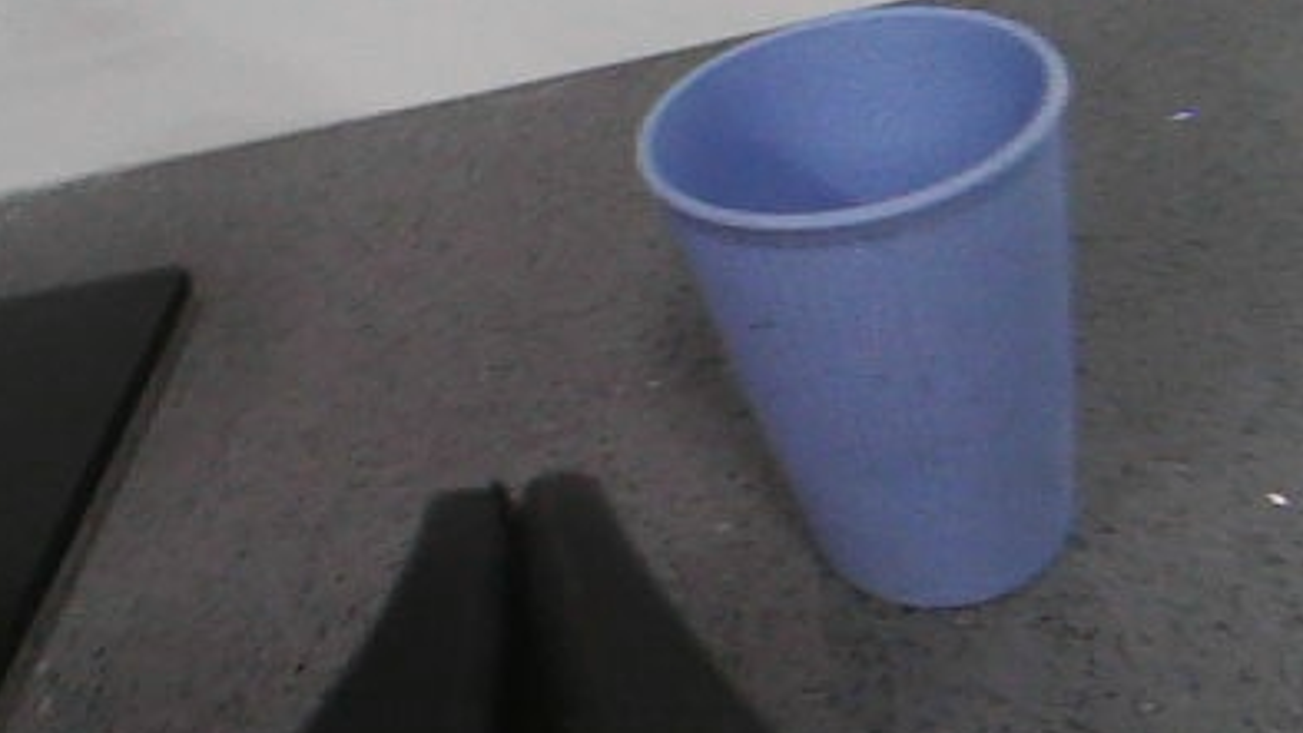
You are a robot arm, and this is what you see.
Tell me how wide the pale-blue cup is.
Answer: Looks like 6.8cm.
Along whichever side is longest, how long is the pale-blue cup?
Answer: close to 12.2cm
